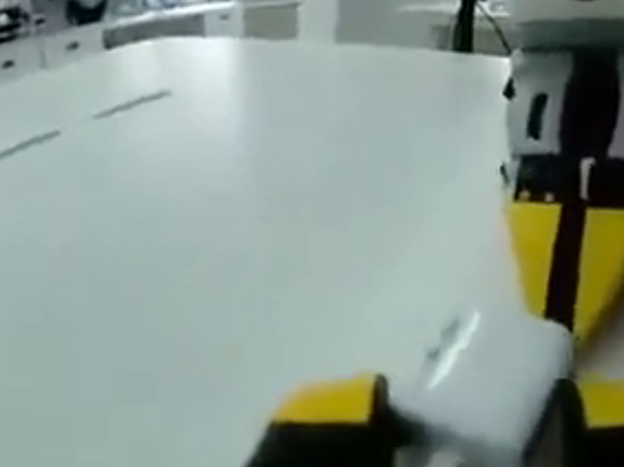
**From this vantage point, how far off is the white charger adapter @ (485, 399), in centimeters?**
It's roughly 10.0cm from the lens.

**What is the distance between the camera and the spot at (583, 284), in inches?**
That's 5.4in.

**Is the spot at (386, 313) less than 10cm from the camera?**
no

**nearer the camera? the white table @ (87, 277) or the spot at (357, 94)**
That's the white table @ (87, 277).

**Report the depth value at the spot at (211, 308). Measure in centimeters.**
It's 19.7cm away.

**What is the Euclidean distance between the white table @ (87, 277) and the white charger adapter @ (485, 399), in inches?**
Looks like 7.8in.

